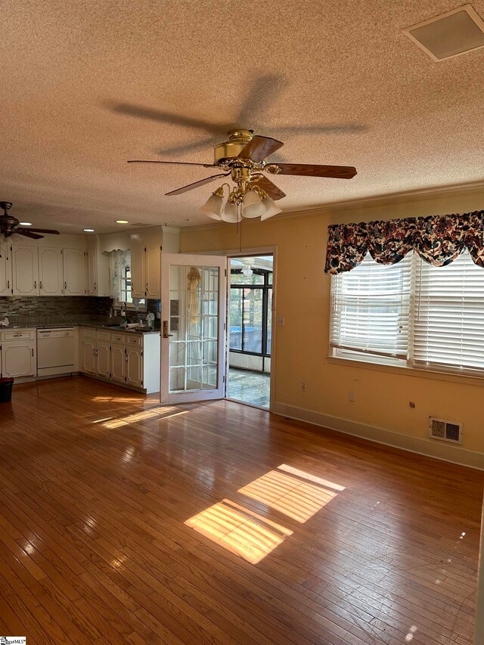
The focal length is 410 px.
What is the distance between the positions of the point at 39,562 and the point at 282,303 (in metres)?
3.61

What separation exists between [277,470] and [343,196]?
2.67 m

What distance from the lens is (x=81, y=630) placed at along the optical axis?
188 cm

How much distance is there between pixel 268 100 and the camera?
2006 mm

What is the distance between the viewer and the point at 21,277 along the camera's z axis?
6840mm

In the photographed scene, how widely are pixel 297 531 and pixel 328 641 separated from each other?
2.83ft

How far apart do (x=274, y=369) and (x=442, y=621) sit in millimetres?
3418

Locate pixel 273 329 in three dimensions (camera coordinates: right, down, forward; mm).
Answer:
(397, 86, 5238)

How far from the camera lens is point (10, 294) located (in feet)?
22.1

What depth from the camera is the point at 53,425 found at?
466 cm

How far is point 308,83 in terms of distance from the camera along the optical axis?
6.03 feet

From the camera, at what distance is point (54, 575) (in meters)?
2.23

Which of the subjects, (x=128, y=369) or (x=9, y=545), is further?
(x=128, y=369)

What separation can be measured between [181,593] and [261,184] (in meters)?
2.31

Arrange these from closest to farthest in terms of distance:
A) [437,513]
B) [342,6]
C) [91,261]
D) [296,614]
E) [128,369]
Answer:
[342,6]
[296,614]
[437,513]
[128,369]
[91,261]

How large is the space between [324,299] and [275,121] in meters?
2.71

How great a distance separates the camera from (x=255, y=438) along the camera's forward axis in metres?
4.34

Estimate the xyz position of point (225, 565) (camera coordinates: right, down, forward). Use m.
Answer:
(-0.09, 1.38, 2.36)

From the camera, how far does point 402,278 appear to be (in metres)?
4.10

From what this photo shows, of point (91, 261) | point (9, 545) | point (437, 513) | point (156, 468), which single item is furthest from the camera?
point (91, 261)

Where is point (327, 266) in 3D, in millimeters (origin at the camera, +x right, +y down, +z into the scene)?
(927, -610, 4512)

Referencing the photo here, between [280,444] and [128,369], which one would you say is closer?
[280,444]

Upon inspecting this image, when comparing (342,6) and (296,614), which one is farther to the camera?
(296,614)
